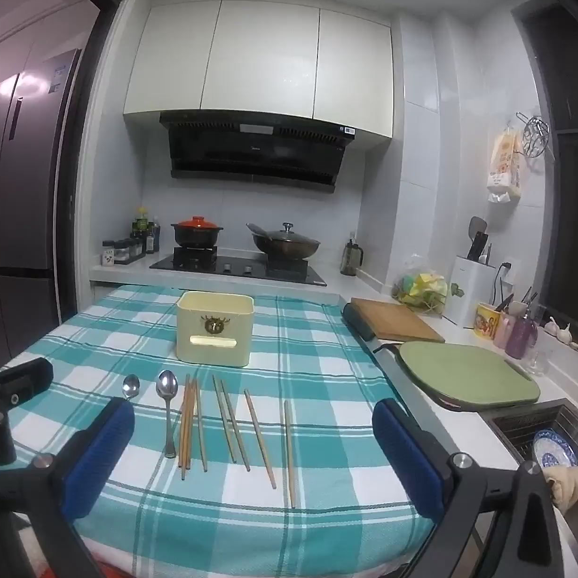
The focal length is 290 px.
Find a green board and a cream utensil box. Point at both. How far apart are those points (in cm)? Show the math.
Green board: pixel (464, 377), depth ≈ 48.4 cm
Cream utensil box: pixel (213, 324), depth ≈ 57.8 cm
Difference across the image ≈ 54.2 cm
Depth difference = 57.8 − 48.4 = 9.4 cm
Total distance = √(difference across the image² + depth difference²) = √(54.2² + 9.4²) = 55.0 cm
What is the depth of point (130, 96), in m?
0.982
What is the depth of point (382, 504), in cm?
29.1
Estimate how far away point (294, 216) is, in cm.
153.2
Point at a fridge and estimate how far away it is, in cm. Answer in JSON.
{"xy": [10, 283], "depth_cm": 104.0}
